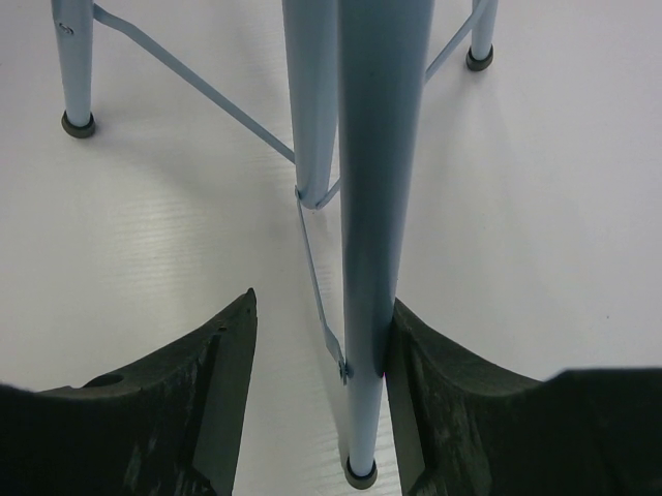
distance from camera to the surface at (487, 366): 0.08 m.
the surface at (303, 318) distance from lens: 0.27 m.
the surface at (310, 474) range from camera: 0.25 m.
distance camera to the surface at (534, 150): 0.31 m.
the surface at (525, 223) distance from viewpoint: 0.30 m.
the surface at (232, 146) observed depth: 0.30 m.
